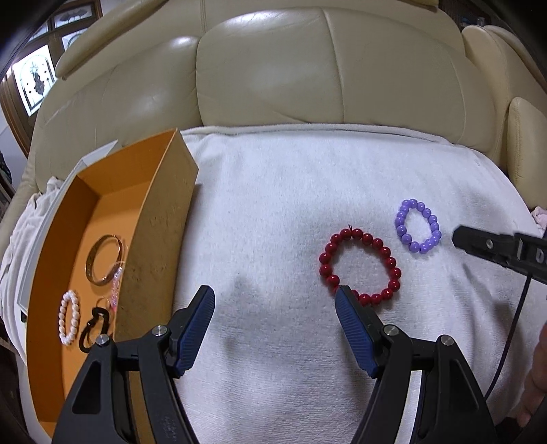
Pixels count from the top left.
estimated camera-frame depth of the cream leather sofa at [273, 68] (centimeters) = 25.1
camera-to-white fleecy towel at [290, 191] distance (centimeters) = 20.2
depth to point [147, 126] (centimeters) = 31.0
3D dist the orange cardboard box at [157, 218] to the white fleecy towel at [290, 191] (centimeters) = 12.5
